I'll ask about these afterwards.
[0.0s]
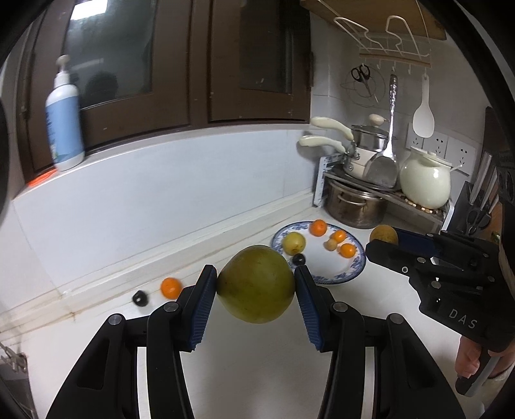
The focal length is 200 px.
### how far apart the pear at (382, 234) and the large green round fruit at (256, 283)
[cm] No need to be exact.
10

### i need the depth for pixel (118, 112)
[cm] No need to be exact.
24

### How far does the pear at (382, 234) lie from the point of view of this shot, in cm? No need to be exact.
13

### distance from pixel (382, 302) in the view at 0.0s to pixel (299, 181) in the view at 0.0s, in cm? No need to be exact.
38

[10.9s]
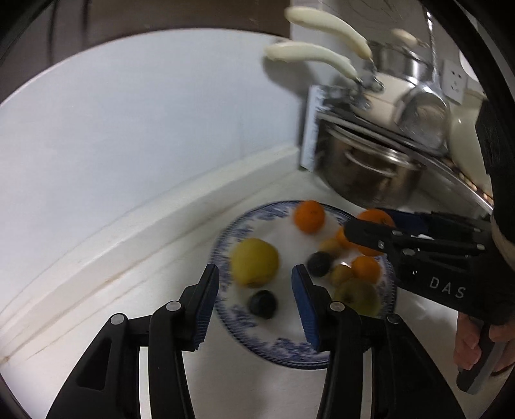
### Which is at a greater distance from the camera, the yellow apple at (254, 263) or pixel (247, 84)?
pixel (247, 84)

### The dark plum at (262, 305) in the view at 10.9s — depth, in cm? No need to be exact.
16

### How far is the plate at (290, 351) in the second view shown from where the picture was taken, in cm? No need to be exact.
14

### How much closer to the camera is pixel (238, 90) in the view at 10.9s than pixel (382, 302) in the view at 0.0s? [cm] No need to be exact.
8

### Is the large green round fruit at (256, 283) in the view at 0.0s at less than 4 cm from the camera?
No

